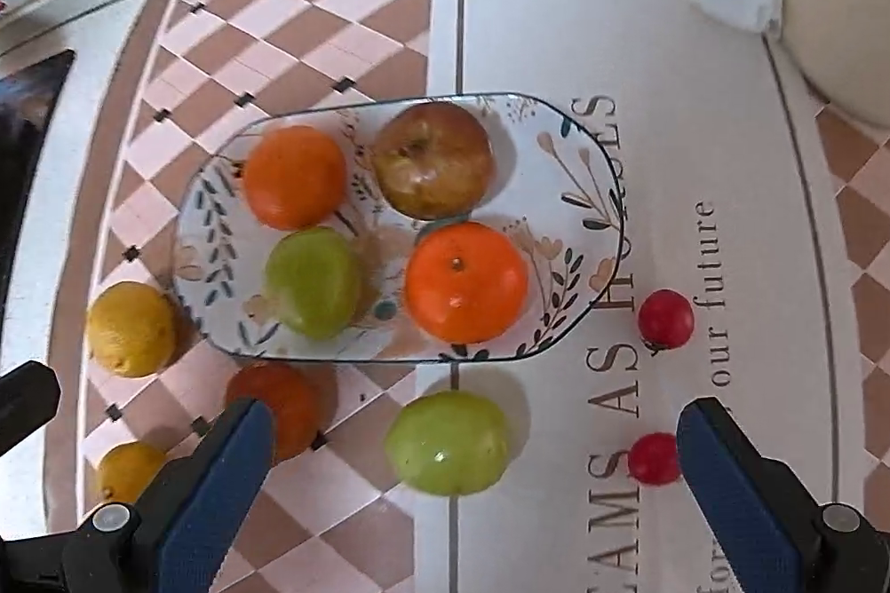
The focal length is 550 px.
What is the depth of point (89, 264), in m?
0.359
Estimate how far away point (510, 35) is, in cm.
36.4
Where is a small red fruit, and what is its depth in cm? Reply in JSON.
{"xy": [652, 456], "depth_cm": 25.2}
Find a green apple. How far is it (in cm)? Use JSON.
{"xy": [444, 445], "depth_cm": 24.5}
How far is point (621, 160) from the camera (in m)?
0.325
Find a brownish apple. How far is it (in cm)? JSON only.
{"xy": [434, 164], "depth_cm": 27.1}
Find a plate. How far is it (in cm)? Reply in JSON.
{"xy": [558, 196], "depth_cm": 31.2}
